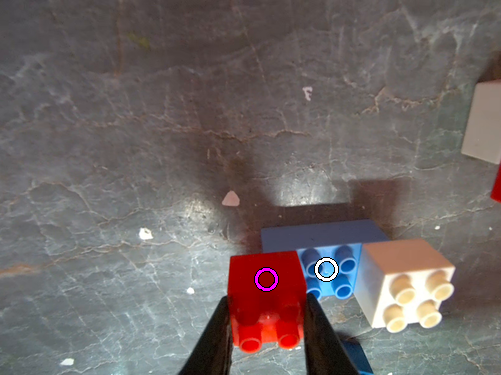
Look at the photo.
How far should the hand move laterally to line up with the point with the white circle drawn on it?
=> Right 29 mm.
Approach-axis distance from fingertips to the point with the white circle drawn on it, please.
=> ~15 mm.
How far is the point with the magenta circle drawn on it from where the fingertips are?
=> ~17 mm.
